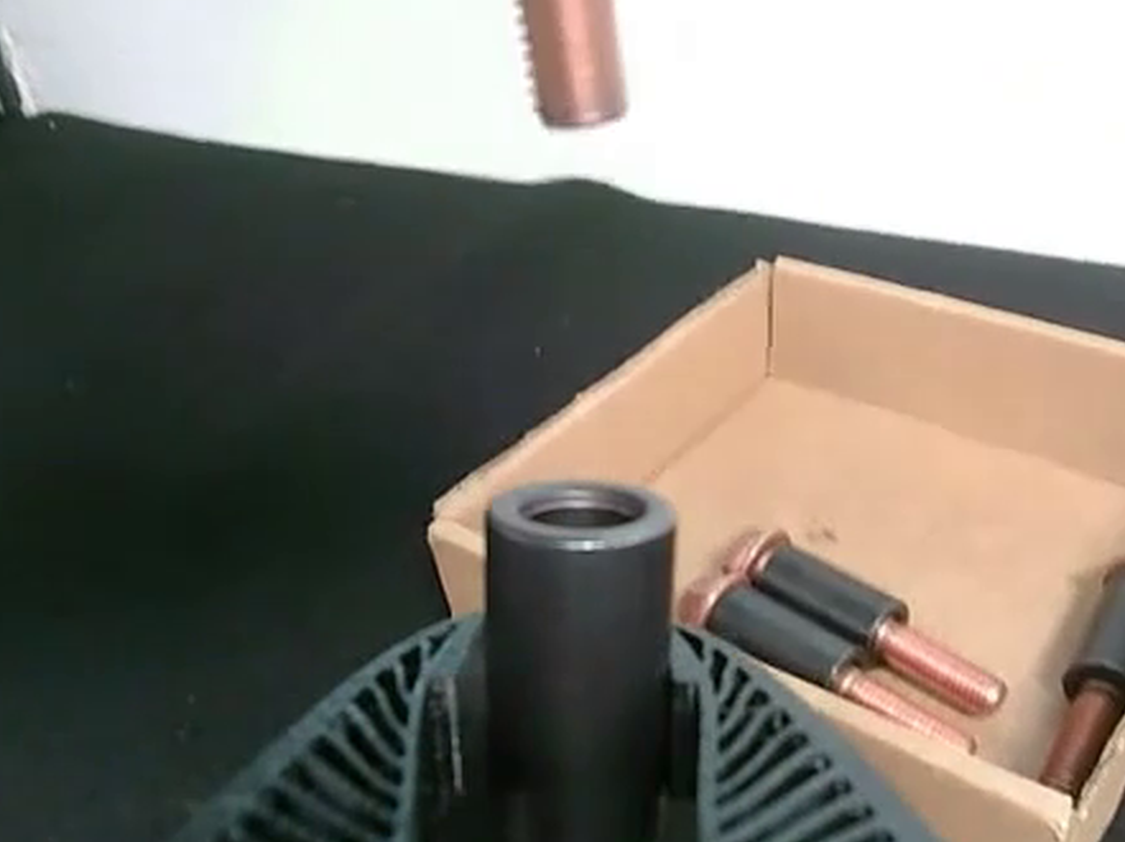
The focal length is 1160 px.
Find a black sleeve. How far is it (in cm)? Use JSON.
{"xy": [582, 598], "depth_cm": 11.5}
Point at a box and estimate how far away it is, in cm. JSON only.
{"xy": [1024, 429], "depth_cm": 33.2}
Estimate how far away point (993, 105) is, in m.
0.403
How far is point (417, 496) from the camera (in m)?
0.370
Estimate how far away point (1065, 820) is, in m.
0.194
